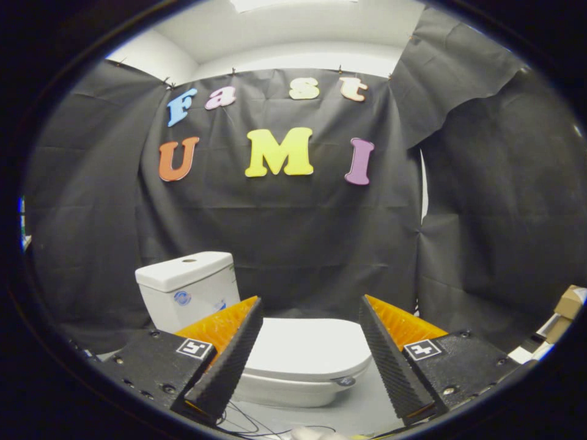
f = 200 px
depth reading for the rectangular tank near [188, 287]: 39.3 cm
pixel [191, 157] depth beyond pixel [477, 277]: 62.4 cm
camera range to pixel [216, 269]: 54.8 cm
camera range to pixel [420, 230]: 91.1 cm
